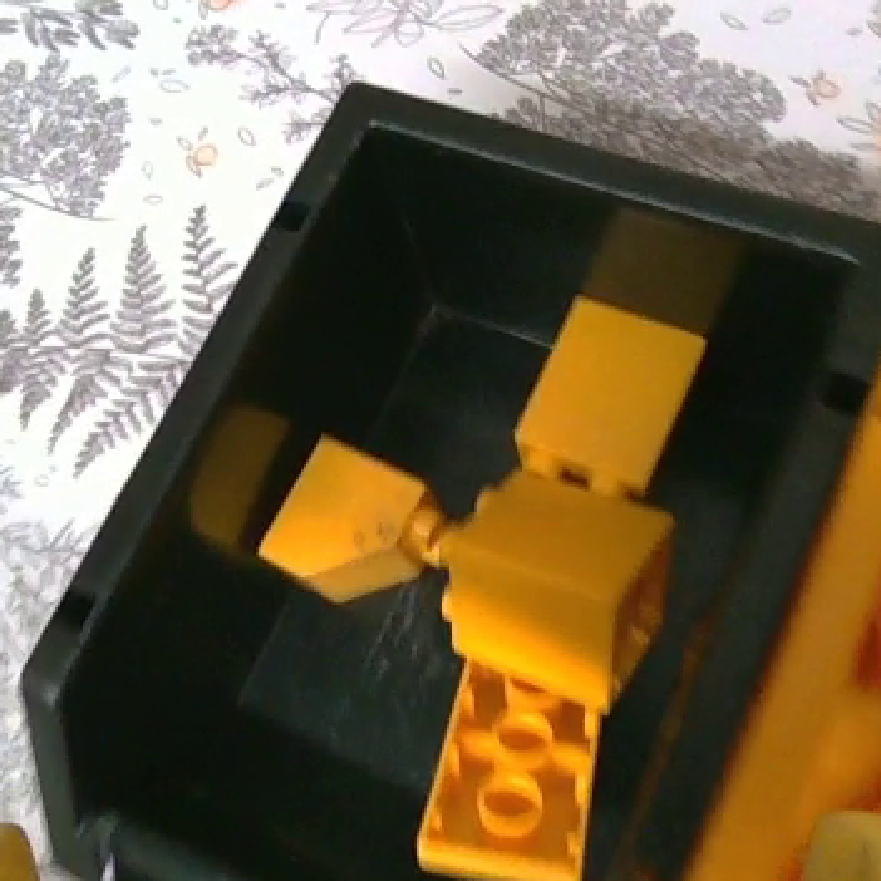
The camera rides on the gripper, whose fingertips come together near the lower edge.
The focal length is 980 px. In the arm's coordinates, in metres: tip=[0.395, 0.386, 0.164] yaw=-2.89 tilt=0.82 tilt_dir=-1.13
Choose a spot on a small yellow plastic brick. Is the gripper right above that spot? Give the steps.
Small yellow plastic brick: at (510, 794)
Spot straight below the gripper: (525, 863)
Error right in the picture ≈ -0.003 m
Error up in the picture ≈ 0.014 m
Picture right, in the arm's axes = (cos(yaw), sin(yaw)) = (cos(-2.89), sin(-2.89)) = (-0.969, -0.249)
Picture up, in the arm's axes = (-sin(yaw), cos(yaw)) = (0.249, -0.969)
Move = error right · picture right + error up · picture up = -0.003 · (-0.969, -0.249) + 0.014 · (0.249, -0.969) = (0.006, -0.013) m
Target = tip + move = (0.395, 0.386) + (0.006, -0.013) = (0.401, 0.373) m
Length of the move = √(0.006² + (-0.013)²) = 0.014 m
Lined up (within 0.02 m)? 0.014 < 0.02, so yes
